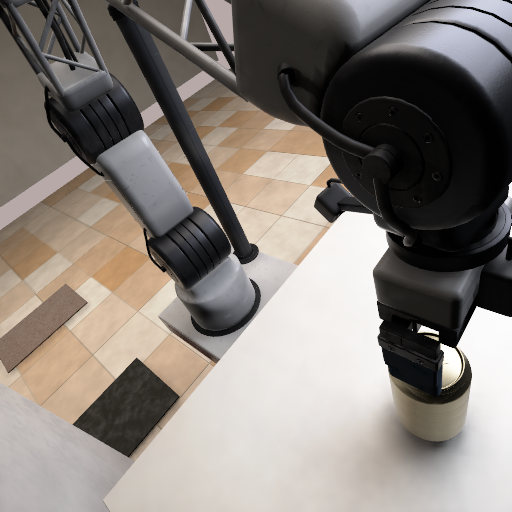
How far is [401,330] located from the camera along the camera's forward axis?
238mm

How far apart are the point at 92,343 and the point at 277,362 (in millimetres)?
1894

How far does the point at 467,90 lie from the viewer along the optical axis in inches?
4.76

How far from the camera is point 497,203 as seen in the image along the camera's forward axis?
20.2 centimetres

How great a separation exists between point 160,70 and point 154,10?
561.8 centimetres

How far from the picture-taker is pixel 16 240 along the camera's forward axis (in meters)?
3.59

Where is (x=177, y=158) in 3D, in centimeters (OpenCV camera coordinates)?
(-81.8, -101.6, 369.9)

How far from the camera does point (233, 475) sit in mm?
471

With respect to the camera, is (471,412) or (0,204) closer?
(471,412)

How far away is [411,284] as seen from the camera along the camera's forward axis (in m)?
0.21

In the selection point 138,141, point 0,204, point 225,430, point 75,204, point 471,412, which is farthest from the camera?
point 0,204

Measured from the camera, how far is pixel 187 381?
171.3cm

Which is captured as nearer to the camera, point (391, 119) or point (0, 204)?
point (391, 119)

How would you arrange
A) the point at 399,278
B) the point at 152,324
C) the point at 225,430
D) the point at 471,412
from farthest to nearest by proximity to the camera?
the point at 152,324
the point at 225,430
the point at 471,412
the point at 399,278

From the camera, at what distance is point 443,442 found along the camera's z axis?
420 millimetres

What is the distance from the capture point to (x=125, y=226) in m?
3.03

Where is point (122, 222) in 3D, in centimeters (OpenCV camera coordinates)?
(-116.4, -29.2, 309.8)

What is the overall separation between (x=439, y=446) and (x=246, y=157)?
2999 millimetres

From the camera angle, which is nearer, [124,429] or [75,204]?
[124,429]

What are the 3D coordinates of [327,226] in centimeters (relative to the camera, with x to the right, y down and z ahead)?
(43.7, -18.0, 216.8)

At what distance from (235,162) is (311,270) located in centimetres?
266.9

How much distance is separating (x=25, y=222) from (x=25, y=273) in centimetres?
110.2

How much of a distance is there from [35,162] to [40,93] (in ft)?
2.81
